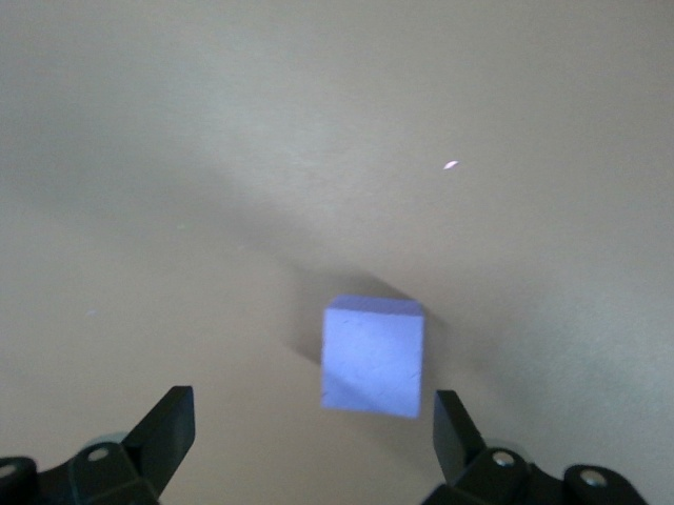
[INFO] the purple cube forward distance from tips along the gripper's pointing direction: 82 millimetres
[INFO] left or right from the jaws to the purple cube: right
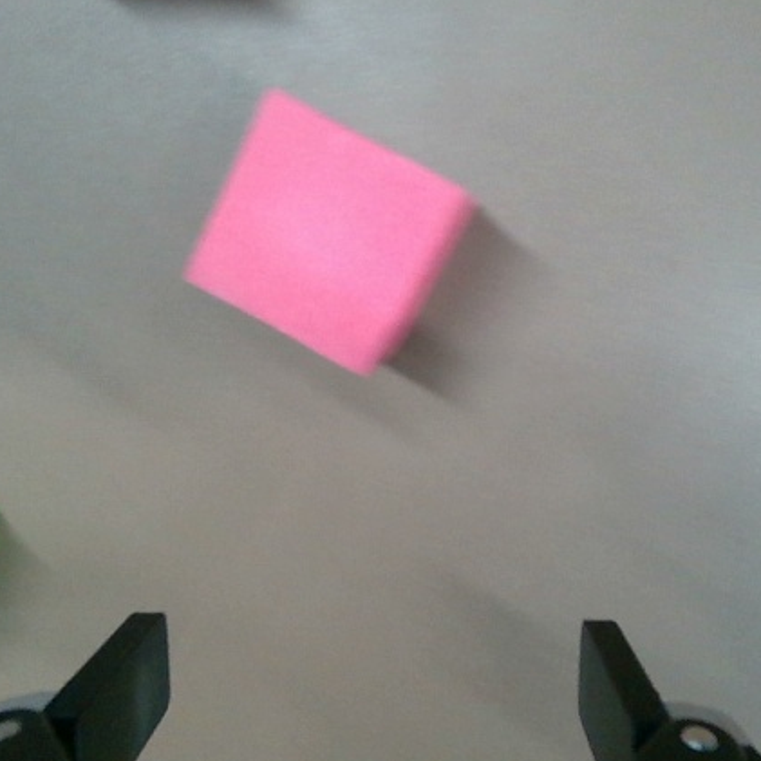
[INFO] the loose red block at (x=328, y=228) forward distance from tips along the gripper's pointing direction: 39 millimetres
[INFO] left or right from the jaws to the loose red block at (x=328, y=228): left
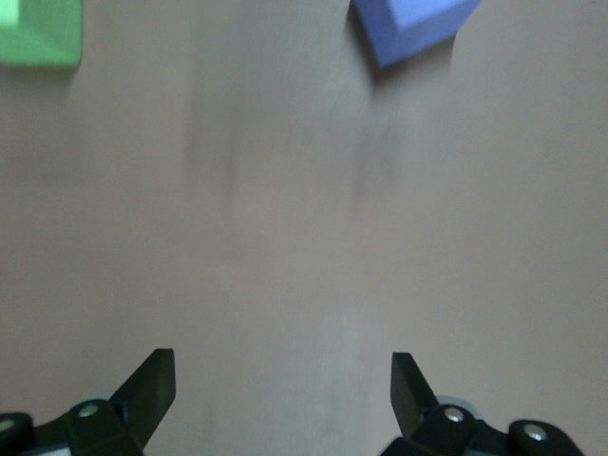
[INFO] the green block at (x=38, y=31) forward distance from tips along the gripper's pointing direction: 99 millimetres
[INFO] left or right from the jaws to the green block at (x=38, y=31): left
